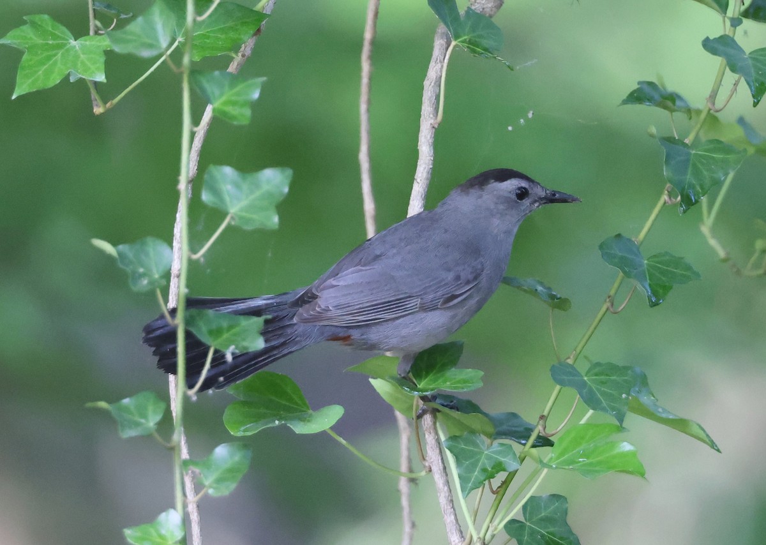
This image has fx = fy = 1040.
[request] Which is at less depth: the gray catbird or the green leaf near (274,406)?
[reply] the green leaf
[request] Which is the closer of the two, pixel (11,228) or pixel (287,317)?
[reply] pixel (287,317)
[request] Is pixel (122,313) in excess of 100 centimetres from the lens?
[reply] no
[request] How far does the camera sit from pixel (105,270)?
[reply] 64.2 centimetres
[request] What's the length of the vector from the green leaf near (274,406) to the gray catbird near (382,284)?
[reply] 13.1 centimetres
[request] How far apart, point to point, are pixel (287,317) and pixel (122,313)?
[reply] 15.2 centimetres
